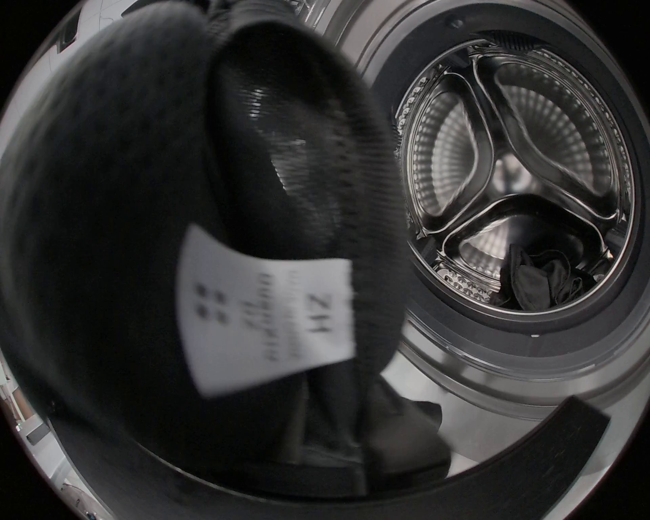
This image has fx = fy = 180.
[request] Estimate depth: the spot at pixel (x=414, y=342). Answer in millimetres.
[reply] ~224 mm
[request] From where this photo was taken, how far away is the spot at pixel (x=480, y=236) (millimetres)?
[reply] ~319 mm
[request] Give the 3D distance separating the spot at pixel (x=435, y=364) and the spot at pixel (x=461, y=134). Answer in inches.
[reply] ~16.9 in
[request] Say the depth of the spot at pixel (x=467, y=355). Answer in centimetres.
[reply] ~13.8 cm
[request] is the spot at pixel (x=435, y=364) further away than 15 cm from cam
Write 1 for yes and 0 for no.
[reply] 1
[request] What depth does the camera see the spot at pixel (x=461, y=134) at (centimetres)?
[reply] ~25.8 cm
